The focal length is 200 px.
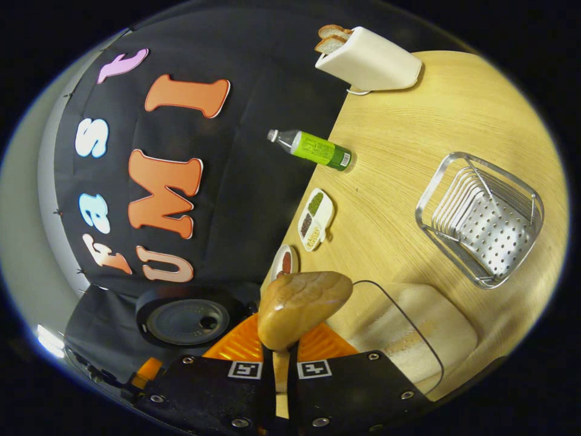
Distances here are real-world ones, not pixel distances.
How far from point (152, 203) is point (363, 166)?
735 millimetres

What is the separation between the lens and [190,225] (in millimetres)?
708

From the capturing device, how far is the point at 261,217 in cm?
75.5

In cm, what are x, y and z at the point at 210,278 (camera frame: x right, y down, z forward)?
(-40.5, 35.2, 89.5)

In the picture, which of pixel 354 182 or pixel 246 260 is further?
pixel 246 260

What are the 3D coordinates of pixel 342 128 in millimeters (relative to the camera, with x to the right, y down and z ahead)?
(164, -309, 523)

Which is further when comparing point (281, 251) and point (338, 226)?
point (281, 251)

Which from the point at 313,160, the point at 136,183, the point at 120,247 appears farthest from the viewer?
the point at 120,247

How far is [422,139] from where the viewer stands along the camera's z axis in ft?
0.79

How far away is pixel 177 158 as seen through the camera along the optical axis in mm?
556

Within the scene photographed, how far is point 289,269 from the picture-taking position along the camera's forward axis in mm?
641

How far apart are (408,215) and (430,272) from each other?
4.25 inches

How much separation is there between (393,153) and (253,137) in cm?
44.1

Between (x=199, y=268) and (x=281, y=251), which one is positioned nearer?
(x=281, y=251)

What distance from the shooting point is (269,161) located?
2.089ft

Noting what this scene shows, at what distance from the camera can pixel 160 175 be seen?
57.0cm

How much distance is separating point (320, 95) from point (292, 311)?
68.6 centimetres

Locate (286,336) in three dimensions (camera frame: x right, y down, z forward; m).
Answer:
(-0.001, 0.068, 0.081)

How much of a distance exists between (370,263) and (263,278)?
75.8 centimetres

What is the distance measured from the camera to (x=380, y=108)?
34.9 cm

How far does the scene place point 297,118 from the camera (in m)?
0.56

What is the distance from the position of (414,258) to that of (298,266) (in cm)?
41.5

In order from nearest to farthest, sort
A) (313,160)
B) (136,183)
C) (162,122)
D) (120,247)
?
(313,160) → (162,122) → (136,183) → (120,247)
